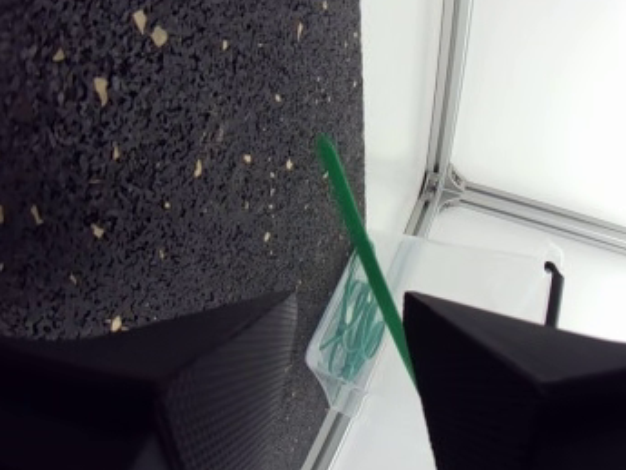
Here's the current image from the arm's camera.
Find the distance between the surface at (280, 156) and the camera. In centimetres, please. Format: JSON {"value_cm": 18.7}
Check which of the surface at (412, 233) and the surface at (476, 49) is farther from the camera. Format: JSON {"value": "surface at (412, 233)"}
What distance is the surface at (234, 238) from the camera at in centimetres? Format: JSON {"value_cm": 17.2}
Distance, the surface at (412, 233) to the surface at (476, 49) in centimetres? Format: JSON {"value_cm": 34.6}
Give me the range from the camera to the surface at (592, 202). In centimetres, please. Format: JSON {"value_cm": 68.0}
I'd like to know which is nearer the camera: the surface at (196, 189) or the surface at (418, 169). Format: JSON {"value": "surface at (196, 189)"}
